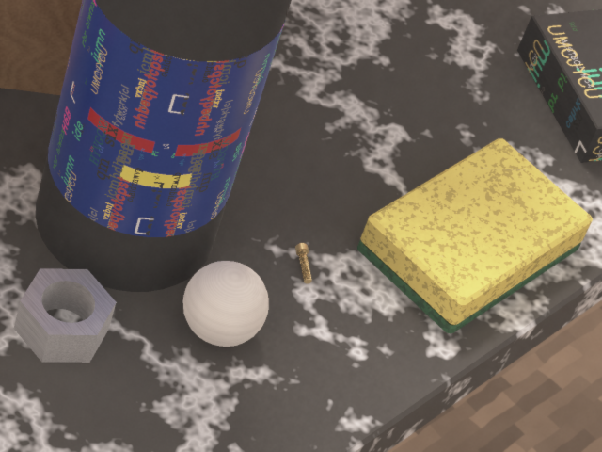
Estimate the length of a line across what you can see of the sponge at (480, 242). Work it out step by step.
True size ≈ 7.0 cm
Edges: (436, 176), (513, 292)
Size in pixels = √((513 − 436)² + (292 − 176)²) = 139 px
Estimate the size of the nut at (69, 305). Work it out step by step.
True size ≈ 4.7 cm
Edges: (39, 358), (89, 272)
Size in pixels = √((89 − 39)² + (358 − 272)²) = 99 px
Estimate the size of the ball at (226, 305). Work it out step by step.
True size ≈ 3.9 cm
Edges: (226, 261), (226, 346)
Size in pixels = 346 − 261 = 85 px
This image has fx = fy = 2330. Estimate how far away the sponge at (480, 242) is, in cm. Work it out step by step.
Depth = focal length × true size / size in pixels = 2330 × 7.0 / 139 = 117.3 cm
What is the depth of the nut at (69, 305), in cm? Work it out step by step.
Depth = focal length × true size / size in pixels = 2330 × 4.7 / 99 = 110.6 cm
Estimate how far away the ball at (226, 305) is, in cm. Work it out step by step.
Depth = focal length × true size / size in pixels = 2330 × 3.9 / 85 = 106.9 cm
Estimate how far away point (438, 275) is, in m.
1.121
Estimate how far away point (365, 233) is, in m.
1.143
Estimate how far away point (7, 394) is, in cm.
104.5
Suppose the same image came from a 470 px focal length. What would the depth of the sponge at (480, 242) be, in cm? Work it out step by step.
Depth = focal length × true size / size in pixels = 470 × 7.0 / 139 = 23.7 cm
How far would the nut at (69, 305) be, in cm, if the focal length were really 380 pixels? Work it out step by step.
Depth = focal length × true size / size in pixels = 380 × 4.7 / 99 = 18.0 cm
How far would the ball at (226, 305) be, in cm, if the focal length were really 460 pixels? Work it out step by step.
Depth = focal length × true size / size in pixels = 460 × 3.9 / 85 = 21.1 cm
